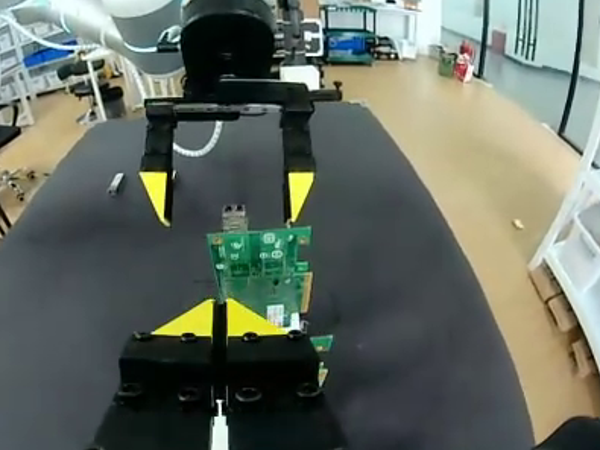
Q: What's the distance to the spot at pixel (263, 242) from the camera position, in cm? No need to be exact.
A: ~20 centimeters
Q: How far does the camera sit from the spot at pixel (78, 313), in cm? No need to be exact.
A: ~29 centimeters
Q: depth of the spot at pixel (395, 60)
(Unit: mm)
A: ~3628 millimeters
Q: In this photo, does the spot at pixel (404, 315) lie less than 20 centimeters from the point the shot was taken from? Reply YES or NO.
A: NO
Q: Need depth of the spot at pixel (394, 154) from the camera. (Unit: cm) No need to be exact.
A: ~55 centimeters
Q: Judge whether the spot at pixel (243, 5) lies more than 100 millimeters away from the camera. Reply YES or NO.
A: YES
